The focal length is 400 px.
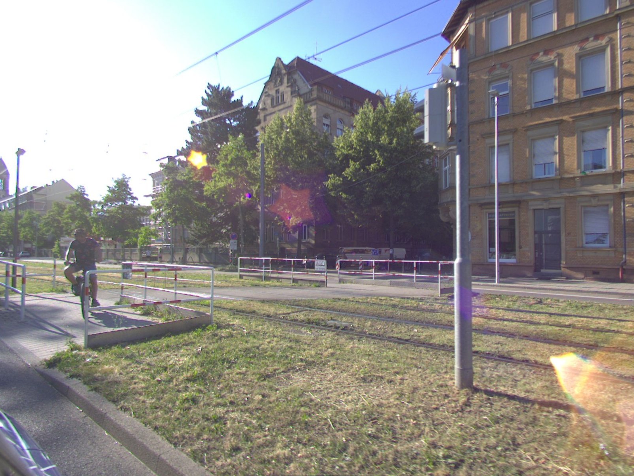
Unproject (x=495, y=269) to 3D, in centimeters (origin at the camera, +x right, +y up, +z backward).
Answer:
(1009, -172, -2200)

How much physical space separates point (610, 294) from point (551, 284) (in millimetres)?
3162

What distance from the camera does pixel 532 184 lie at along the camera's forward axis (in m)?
20.7

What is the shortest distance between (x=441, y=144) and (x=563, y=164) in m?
19.7

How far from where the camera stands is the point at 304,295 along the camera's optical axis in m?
11.9

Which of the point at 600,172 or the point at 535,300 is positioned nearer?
the point at 535,300

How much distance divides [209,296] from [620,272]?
60.2ft

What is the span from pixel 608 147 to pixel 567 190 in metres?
2.55

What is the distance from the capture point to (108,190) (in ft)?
164

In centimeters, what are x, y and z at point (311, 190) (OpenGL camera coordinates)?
(-42, 370, -3152)

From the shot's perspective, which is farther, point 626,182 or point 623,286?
point 626,182

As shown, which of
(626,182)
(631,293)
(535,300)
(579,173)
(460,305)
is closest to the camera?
(460,305)

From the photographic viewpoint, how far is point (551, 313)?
27.3 feet

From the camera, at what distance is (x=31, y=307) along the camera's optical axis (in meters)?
9.65

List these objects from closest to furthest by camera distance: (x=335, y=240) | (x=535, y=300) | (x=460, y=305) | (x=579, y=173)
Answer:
(x=460, y=305) → (x=535, y=300) → (x=579, y=173) → (x=335, y=240)

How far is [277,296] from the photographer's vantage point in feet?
37.7

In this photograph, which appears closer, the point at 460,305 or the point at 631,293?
the point at 460,305

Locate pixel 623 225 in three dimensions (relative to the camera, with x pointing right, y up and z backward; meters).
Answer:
(14.20, 0.54, -17.89)

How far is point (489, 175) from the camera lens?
22.4m

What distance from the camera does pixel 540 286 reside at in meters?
16.7

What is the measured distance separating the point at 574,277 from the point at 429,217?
1144 cm

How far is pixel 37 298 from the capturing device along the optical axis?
1152 centimetres

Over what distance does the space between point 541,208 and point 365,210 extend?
10993 mm
